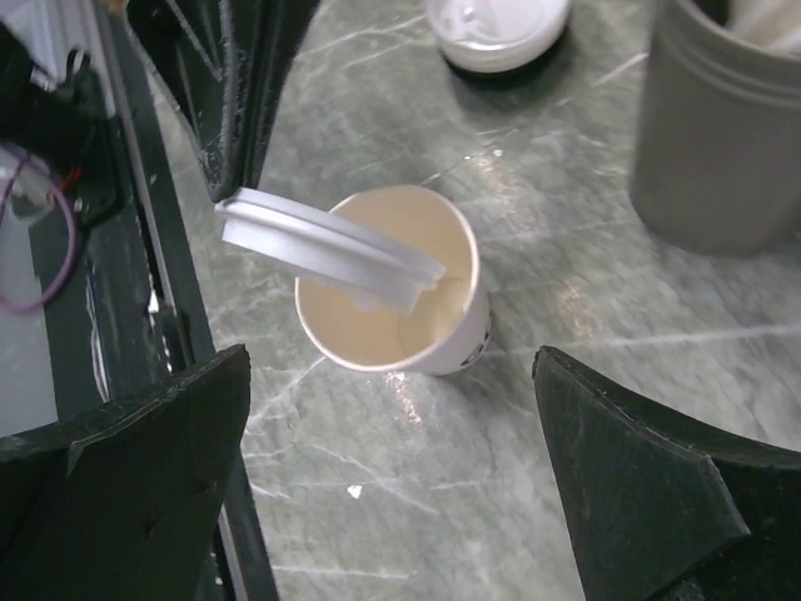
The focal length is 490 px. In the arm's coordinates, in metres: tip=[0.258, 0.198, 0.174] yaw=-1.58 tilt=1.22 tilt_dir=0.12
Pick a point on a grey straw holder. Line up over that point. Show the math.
Grey straw holder: pixel (720, 138)
Spot straight below the gripper: (492, 410)
Offset right in the picture ≈ 0.113 m
Offset up in the picture ≈ 0.088 m
Picture right, in the arm's axes = (cos(yaw), sin(yaw)) = (cos(-1.58), sin(-1.58)) = (-0.009, -1.000)
Picture up, in the arm's axes = (-sin(yaw), cos(yaw)) = (1.000, -0.009)
Move = offset right * picture right + offset up * picture up = 0.113 * (-0.009, -1.000) + 0.088 * (1.000, -0.009) = (0.087, -0.114) m
Goal = tip + move = (0.258, 0.198) + (0.087, -0.114) = (0.345, 0.084) m
Distance to move = sqrt(0.087^2 + (-0.114)^2) = 0.143 m
Lined up before moving (within 0.02 m)? 0.143 >= 0.02, so no
